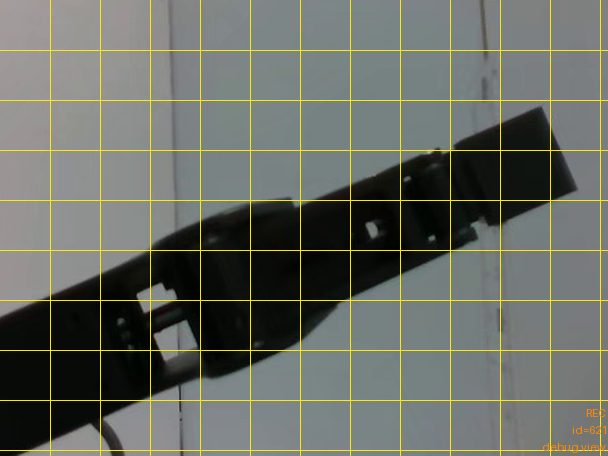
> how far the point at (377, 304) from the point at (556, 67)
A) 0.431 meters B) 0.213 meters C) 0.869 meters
B) 0.213 meters
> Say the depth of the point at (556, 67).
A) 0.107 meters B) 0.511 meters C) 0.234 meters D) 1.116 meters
B) 0.511 meters
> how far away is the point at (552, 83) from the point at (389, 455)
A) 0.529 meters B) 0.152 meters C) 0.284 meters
C) 0.284 meters
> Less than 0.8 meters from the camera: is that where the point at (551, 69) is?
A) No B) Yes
B) Yes
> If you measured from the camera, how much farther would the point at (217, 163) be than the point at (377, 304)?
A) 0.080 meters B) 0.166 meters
B) 0.166 meters
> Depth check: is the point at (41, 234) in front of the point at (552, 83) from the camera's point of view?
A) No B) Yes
A) No
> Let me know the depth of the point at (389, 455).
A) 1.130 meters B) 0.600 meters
B) 0.600 meters
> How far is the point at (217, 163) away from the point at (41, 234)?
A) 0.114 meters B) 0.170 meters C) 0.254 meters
B) 0.170 meters
